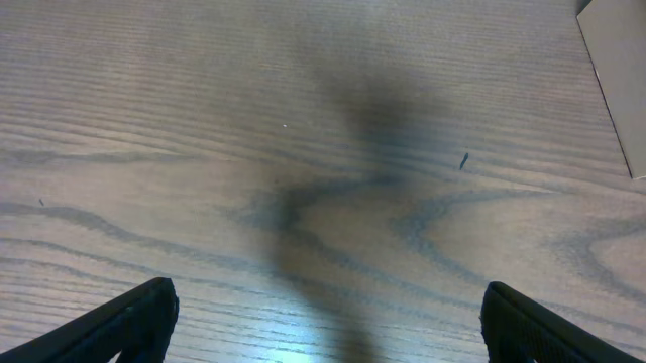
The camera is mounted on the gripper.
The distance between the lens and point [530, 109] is 23.7cm.
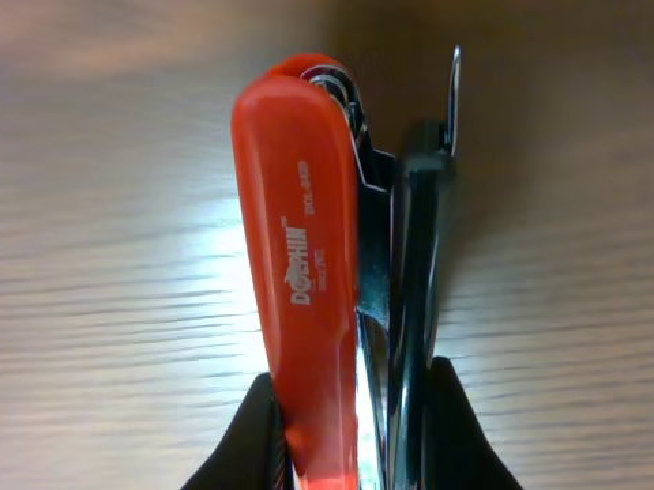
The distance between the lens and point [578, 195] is 9.1cm.
